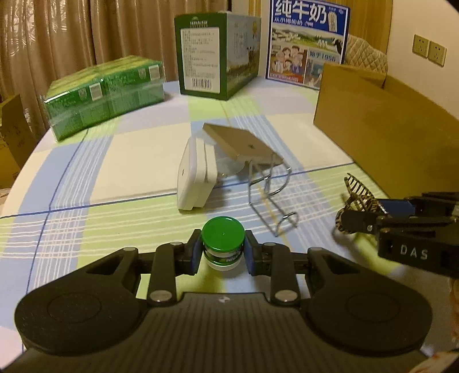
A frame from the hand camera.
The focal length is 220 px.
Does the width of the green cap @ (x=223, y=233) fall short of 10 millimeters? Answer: No.
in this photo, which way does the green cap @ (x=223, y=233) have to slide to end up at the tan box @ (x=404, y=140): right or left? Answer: Right.
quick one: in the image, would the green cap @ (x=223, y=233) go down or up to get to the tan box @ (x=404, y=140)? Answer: Up.
